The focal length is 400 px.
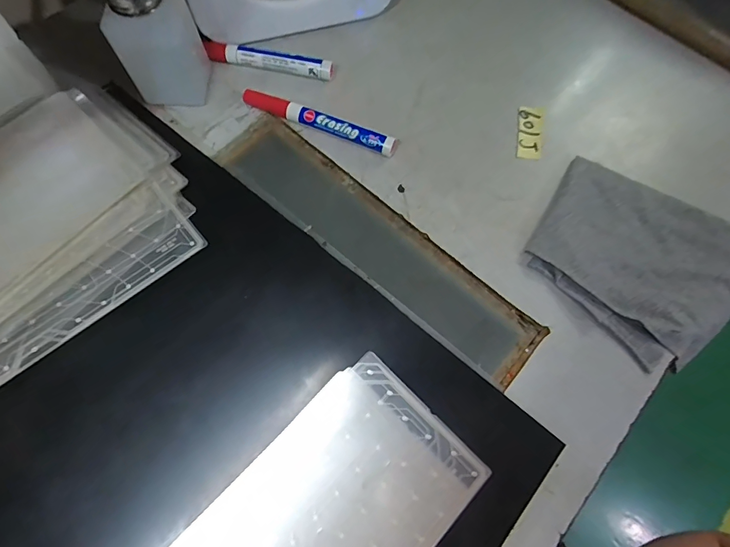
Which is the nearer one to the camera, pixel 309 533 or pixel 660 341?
pixel 309 533

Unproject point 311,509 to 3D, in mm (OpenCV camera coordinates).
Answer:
(-33, 148, 252)

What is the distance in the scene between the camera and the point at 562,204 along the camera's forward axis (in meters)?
0.333

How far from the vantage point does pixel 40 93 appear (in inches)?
12.29

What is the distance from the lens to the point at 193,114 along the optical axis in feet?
1.192

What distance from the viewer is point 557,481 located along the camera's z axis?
266mm

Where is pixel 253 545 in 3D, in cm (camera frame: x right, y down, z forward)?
(-6.8, 16.5, 24.4)

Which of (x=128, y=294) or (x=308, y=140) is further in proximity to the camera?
(x=308, y=140)

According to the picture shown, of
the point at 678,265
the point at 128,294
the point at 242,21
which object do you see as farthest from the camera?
the point at 242,21

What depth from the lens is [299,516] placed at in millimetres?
250

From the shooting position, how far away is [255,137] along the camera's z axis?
359mm

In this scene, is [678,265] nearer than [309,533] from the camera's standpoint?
No

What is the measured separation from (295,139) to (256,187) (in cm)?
6.0

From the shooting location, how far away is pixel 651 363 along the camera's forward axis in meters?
0.295

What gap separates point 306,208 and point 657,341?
288mm

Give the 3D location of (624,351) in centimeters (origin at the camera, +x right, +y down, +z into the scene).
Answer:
(19.2, 5.8, 29.8)

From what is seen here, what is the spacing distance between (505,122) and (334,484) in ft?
1.072

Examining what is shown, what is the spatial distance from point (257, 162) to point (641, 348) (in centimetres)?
33.8

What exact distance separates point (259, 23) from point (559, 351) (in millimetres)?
386

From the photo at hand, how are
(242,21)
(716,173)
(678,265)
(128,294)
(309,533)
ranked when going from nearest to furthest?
(309,533), (128,294), (678,265), (242,21), (716,173)

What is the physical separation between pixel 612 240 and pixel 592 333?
0.080 meters

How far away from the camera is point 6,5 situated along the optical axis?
16.10 inches

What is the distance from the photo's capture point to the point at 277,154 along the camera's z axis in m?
0.353
